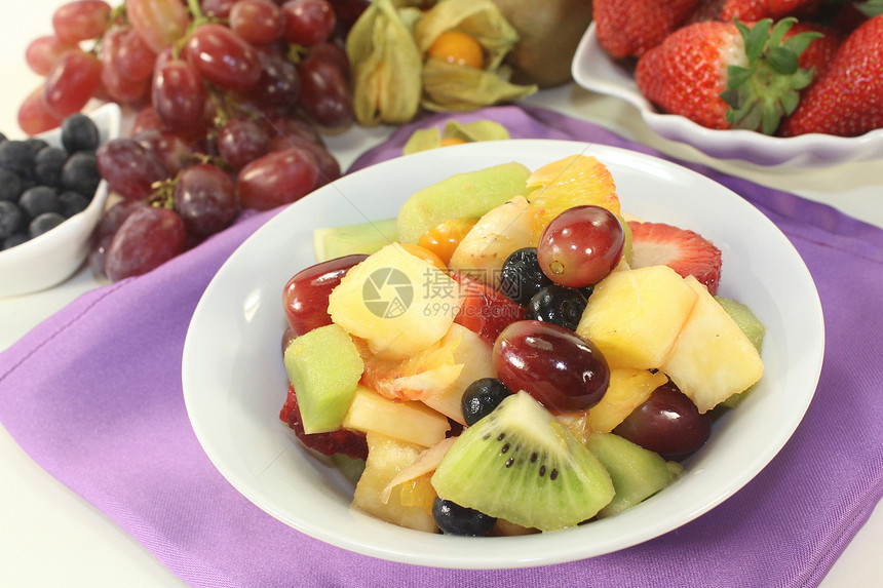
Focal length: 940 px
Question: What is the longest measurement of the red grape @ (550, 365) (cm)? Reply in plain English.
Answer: Along its longest axis, the red grape @ (550, 365) measures 2.4 centimeters.

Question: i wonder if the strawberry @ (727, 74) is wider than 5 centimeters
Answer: No.

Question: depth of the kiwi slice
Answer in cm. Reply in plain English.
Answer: The camera depth at the kiwi slice is 18.2 centimeters.

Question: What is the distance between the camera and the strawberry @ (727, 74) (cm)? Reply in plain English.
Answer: The strawberry @ (727, 74) has a depth from the camera of 29.5 centimeters.

